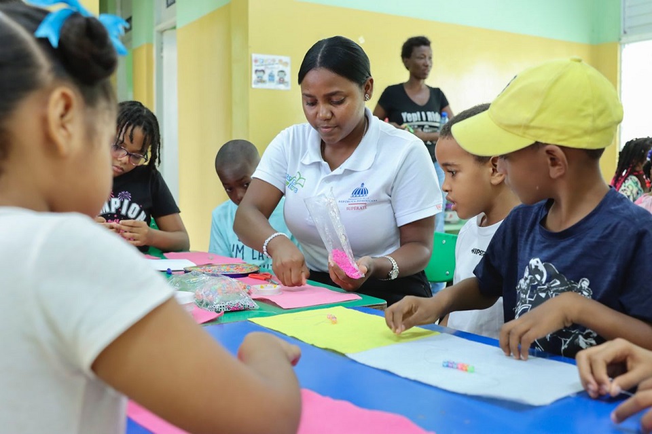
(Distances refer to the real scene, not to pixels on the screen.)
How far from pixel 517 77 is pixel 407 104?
10.5ft

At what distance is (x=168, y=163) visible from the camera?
604cm

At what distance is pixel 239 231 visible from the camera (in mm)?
1884

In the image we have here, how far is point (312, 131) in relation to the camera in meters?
1.94

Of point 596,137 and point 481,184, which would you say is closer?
point 596,137

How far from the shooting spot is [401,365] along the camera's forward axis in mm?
917

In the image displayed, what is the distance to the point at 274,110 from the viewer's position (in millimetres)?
4242

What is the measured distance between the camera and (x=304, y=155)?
74.9 inches

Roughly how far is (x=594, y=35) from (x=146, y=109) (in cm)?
539

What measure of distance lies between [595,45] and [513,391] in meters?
6.33

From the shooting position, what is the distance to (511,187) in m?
1.15

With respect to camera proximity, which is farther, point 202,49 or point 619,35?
point 619,35

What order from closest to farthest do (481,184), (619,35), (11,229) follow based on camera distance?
(11,229) < (481,184) < (619,35)

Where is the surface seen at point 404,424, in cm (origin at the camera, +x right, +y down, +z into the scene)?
(9, 24, 70)

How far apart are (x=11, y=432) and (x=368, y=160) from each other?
1418 mm

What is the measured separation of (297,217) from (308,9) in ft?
9.45

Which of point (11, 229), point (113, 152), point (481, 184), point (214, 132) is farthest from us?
point (214, 132)

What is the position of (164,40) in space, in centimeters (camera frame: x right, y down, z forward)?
(-164, -179, 607)

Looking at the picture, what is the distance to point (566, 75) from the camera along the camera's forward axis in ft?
3.40

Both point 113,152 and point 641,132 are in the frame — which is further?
point 641,132

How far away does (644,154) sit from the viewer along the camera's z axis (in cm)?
366

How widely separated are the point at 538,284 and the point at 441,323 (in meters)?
0.67

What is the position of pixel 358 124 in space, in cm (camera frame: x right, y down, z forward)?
(10, -29, 185)
